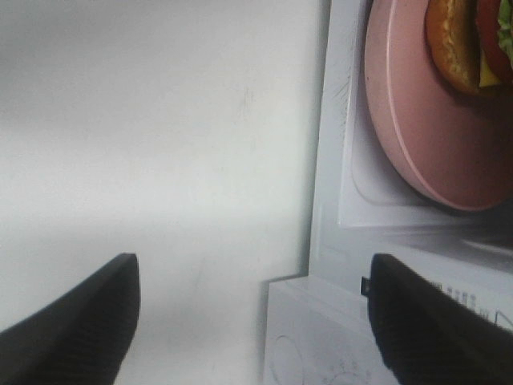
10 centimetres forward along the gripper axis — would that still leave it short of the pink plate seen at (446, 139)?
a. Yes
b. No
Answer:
a
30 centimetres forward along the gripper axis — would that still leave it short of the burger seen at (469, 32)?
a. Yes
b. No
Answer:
b
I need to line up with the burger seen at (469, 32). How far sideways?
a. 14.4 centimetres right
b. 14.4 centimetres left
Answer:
a
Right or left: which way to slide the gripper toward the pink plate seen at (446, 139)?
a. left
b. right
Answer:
b
